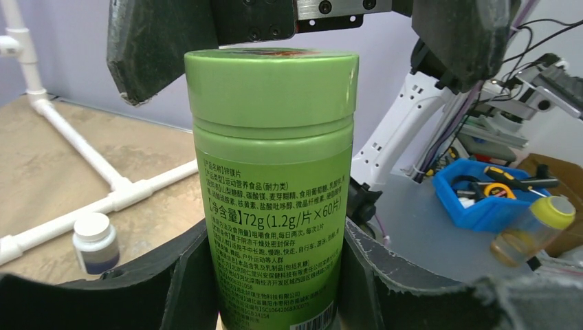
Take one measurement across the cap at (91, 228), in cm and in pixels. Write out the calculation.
Physical span ≈ 3.8 cm
Edge pixels: (91, 213), (91, 241)
Span in the image = 241 - 213 = 28 px
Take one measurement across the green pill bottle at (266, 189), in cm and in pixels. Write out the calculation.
Physical span ≈ 4.4 cm
Edge pixels: (201, 189), (347, 189)
Span in the image = 347 - 201 = 146 px
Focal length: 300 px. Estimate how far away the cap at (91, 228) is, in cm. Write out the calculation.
Depth = focal length × physical span / span in the image = 300 × 3.8 / 28 = 40.7 cm
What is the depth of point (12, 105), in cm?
65.4
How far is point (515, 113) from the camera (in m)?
0.720
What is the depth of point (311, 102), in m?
0.070
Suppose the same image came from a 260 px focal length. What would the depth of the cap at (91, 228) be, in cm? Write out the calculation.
Depth = focal length × physical span / span in the image = 260 × 3.8 / 28 = 35.3 cm
